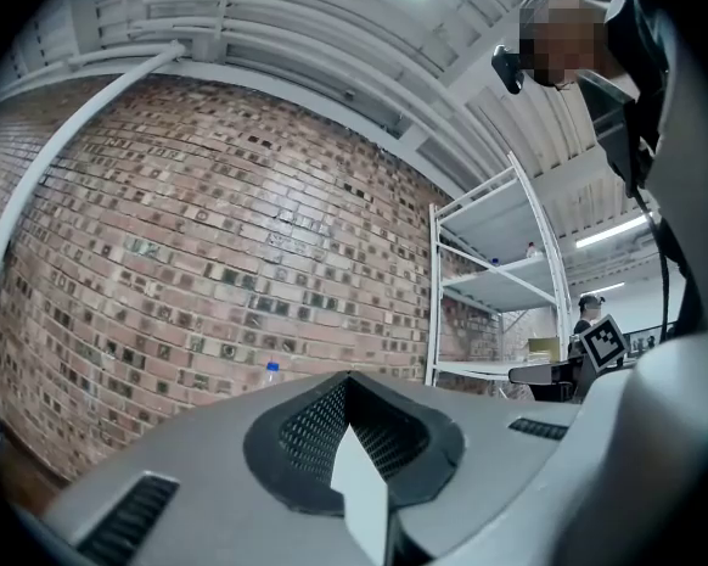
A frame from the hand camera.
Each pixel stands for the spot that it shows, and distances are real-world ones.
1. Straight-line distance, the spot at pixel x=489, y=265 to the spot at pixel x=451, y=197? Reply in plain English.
Approximately 1053 mm.
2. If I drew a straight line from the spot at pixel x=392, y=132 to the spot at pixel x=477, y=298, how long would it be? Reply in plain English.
Roughly 1682 mm.
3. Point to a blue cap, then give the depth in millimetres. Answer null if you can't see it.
x=274, y=366, 428 mm
